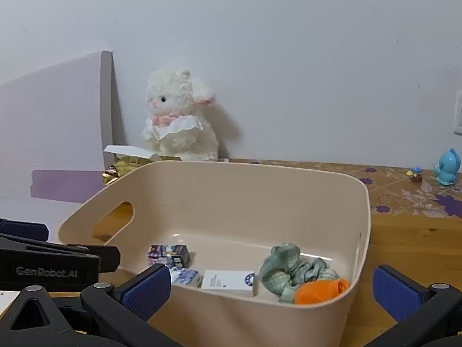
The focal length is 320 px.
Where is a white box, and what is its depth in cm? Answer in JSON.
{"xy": [239, 284], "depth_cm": 34.3}
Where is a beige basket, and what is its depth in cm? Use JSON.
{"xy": [229, 211], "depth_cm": 41.2}
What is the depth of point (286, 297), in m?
0.314
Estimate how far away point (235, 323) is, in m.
0.200
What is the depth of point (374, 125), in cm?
62.0
